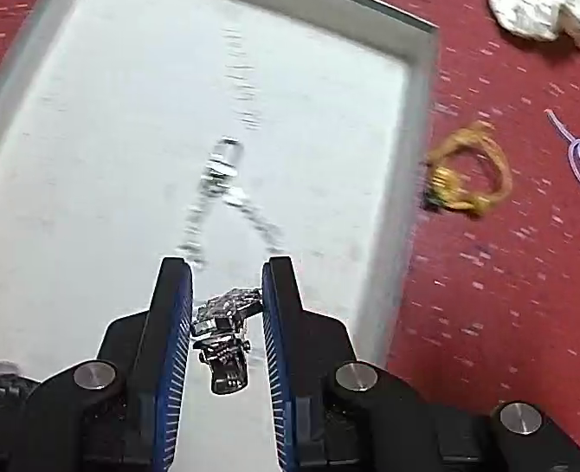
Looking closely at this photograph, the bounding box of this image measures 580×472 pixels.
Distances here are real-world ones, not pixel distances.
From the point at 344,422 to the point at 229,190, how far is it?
0.197 m

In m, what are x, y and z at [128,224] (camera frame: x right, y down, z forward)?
(-0.077, -0.004, 0.250)

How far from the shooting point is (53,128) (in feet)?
0.824

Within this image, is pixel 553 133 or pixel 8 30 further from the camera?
pixel 553 133

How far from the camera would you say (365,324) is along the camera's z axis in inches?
10.05

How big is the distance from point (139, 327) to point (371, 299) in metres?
0.181

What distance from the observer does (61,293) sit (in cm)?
23.6

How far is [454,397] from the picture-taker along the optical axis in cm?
27.6

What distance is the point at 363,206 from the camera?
282mm

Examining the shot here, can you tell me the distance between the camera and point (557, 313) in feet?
0.991

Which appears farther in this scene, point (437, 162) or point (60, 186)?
point (437, 162)

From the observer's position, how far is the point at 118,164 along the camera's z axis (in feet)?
0.837

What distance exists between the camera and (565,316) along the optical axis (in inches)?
11.94

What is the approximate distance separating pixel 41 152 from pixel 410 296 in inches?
8.12

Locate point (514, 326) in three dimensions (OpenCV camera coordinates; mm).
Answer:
(132, 57, 293)

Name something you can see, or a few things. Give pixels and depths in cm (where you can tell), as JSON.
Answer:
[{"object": "white tray", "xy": [422, 100], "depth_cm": 27.5}, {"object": "silver chain bracelet", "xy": [222, 190]}]

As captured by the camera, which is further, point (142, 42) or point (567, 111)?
point (567, 111)

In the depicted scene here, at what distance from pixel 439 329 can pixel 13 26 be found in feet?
0.962
